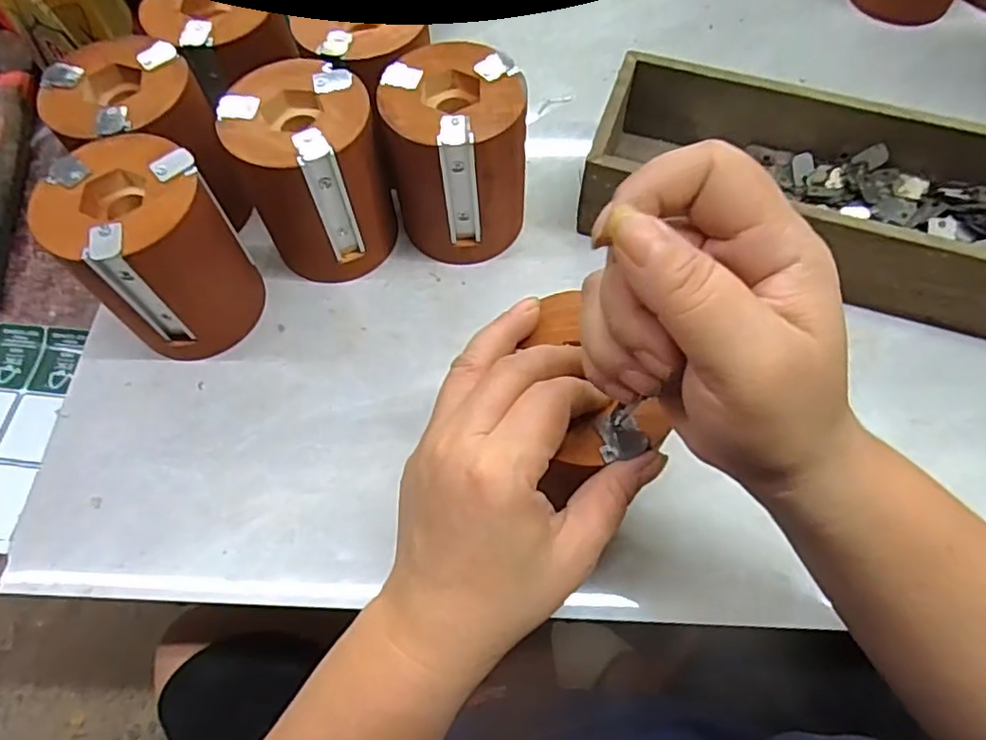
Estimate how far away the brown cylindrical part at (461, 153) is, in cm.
37.0
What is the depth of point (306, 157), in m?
0.333
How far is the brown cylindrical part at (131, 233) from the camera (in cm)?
34.6
